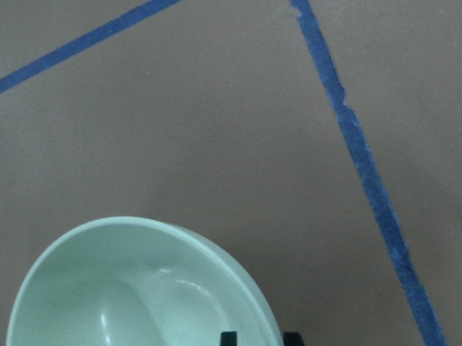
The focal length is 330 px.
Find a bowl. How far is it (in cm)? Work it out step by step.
Location: (123, 280)
Endpoints: (24, 281), (253, 281)
Span in the image = 253 - 24 = 229 px
Real span ≈ 11.4 cm
Depth = focal length · real span / span in the image = 330 · 11.4 / 229 = 16.4 cm
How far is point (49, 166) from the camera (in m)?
0.221
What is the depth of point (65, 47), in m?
0.223
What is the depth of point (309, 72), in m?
0.184
